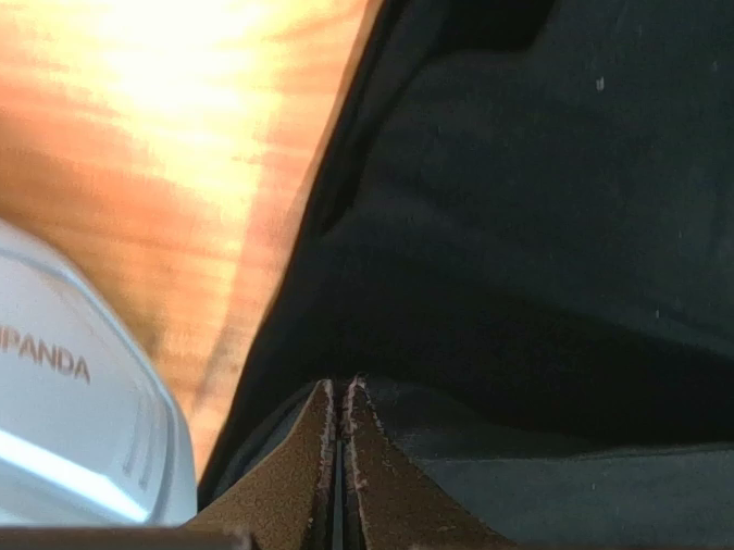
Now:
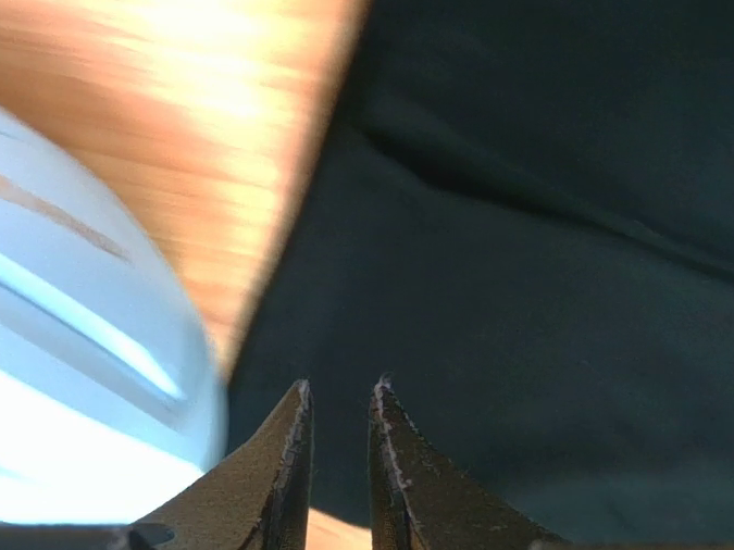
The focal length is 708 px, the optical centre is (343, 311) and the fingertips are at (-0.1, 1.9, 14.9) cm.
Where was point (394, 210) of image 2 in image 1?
[384, 291]
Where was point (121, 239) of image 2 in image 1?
[78, 346]
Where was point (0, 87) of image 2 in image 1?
out of view
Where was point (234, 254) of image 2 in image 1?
[215, 328]
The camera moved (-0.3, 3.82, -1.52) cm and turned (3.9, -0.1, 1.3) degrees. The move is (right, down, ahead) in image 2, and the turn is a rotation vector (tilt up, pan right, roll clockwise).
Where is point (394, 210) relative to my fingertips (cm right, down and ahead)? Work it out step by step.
Match in image 1: (384, 291)
Lens distortion: small
Without the rotation = (384, 291) rotated by (-3.9, 0.1, -1.3) degrees = (385, 338)
Shift in y = 338 - 210 = 128 px
Pixels from centre = 338 - 311 = 27 px
Depth = (focal length * move down - pixels from centre * move ahead) / shift = (708 * 3.82 - 27 * (-1.52)) / 128 = (2704.56 - (-41.04)) / 128 = 2745.6 / 128 = 21.4 cm
Right of the camera = (x - centre x) * depth / focal length = (394 - 343) * 21.4 / 708 = 1.5 cm
Down from the camera = (y - centre y) * depth / focal length = (210 - 311) * 21.4 / 708 = -3.1 cm
Offset = (right, down, depth) - fingertips = (1.5, -3.1, 21.4) - (-0.1, 1.9, 14.9) = (1.6, -5.0, 6.5) cm
Would the fingertips close on that exact spot? no
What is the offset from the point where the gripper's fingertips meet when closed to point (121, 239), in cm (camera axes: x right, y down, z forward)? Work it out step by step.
Match in image 1: (78, 346)
Lens distortion: small
Without the rotation = (78, 346) rotated by (-3.9, 0.1, -1.3) degrees = (79, 401)
Shift in y = 401 - 239 = 162 px
Pixels from centre = 401 - 311 = 90 px
Depth = (focal length * move down - pixels from centre * move ahead) / shift = (708 * 3.82 - 90 * (-1.52)) / 162 = (2704.56 - (-136.8)) / 162 = 2841.36 / 162 = 17.5 cm
Right of the camera = (x - centre x) * depth / focal length = (121 - 343) * 17.5 / 708 = -5.5 cm
Down from the camera = (y - centre y) * depth / focal length = (239 - 311) * 17.5 / 708 = -1.8 cm
Offset = (right, down, depth) - fingertips = (-5.5, -1.8, 17.5) - (-0.1, 1.9, 14.9) = (-5.4, -3.7, 2.6) cm
Would the fingertips close on that exact spot? no
